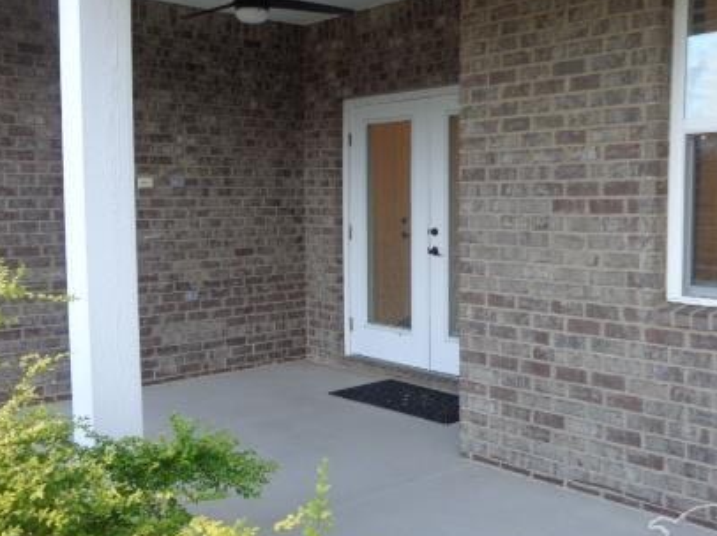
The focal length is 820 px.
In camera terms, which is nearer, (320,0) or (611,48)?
(611,48)

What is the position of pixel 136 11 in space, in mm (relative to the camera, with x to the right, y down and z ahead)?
(-1648, -1915, 6210)

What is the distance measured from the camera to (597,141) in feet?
12.4

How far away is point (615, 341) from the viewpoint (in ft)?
12.3

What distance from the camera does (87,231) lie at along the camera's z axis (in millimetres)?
3333

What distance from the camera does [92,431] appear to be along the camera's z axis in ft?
10.0

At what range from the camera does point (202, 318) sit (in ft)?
21.9

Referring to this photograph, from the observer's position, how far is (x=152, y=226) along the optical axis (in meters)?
6.36

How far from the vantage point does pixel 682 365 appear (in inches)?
138

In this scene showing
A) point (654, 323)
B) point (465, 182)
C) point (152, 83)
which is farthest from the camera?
point (152, 83)

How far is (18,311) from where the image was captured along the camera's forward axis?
586 centimetres

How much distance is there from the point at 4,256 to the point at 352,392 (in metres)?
2.62

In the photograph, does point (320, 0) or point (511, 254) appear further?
point (320, 0)

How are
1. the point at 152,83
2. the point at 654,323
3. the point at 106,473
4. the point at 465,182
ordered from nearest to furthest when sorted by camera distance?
the point at 106,473
the point at 654,323
the point at 465,182
the point at 152,83

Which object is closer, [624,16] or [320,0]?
[624,16]

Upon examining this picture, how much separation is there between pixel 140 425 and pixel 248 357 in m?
3.44

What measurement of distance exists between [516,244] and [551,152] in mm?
501

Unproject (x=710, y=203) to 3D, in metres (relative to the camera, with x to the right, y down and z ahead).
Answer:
(1.54, -0.28, 3.56)

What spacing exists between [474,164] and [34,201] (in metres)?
3.28

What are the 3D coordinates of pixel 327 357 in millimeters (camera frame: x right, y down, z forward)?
(-264, 771, 7133)

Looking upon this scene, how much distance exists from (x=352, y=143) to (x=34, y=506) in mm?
5087

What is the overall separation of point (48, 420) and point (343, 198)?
465 cm

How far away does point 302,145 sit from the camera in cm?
721
